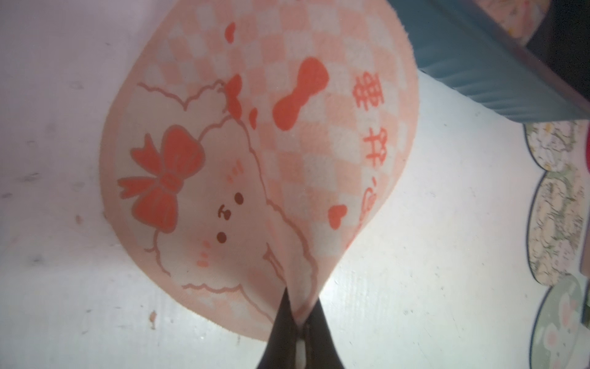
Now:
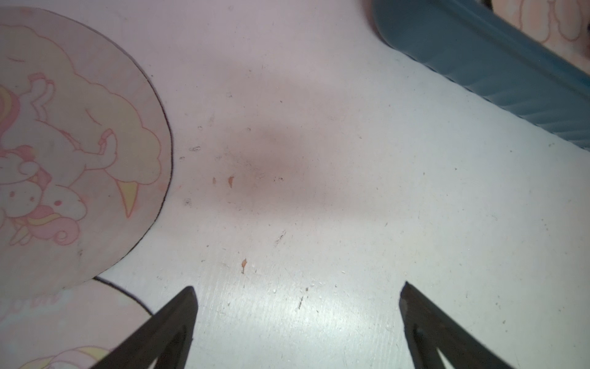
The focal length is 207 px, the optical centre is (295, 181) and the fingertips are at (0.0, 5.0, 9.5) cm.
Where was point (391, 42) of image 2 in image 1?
out of view
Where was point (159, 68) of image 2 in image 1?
out of view
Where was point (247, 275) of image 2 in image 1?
[161, 329]
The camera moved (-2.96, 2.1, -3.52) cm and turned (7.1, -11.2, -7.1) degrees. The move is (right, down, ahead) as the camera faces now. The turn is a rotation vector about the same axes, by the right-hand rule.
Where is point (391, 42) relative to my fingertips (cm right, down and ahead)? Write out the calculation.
Same point in image 1: out of view, so can't triangulate
Depth by eye ≈ 17.8 cm
Right of the camera ≈ 8.3 cm
Down from the camera ≈ -11.2 cm
Offset = (right, down, depth) - fingertips = (8.3, -11.2, 17.8) - (0.0, 5.0, 9.5) = (8.3, -16.2, 8.3) cm
Between the fingers? no
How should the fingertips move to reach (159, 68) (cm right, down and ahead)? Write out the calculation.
Same point in image 1: out of view, so can't triangulate
Depth by eye ≈ 15.4 cm
Right of the camera ≈ -10.2 cm
Down from the camera ≈ -7.9 cm
Offset = (right, down, depth) - fingertips = (-10.2, -7.9, 15.4) - (0.0, 5.0, 9.5) = (-10.2, -12.9, 5.9) cm
Between the fingers? no
